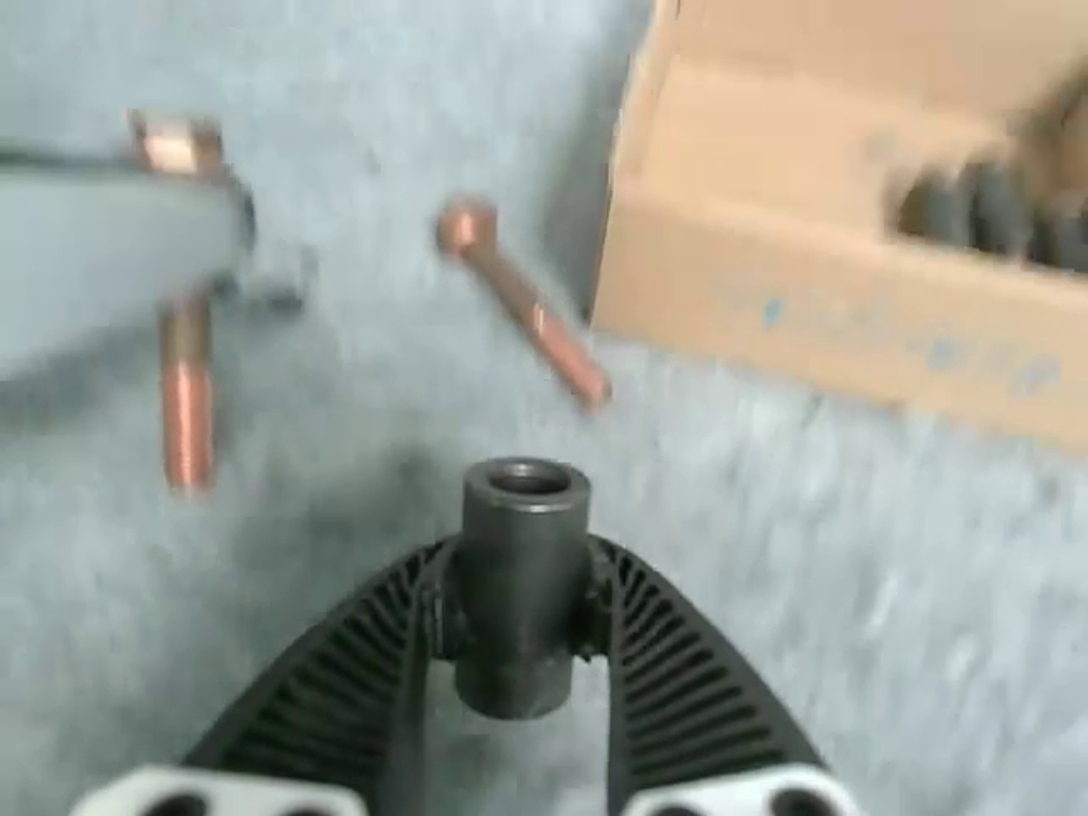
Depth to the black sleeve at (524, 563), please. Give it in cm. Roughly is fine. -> About 11 cm
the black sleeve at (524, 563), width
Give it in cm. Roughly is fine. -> About 2 cm
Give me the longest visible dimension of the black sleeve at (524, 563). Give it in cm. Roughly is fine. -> About 4 cm
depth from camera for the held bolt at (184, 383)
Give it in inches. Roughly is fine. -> About 6 in
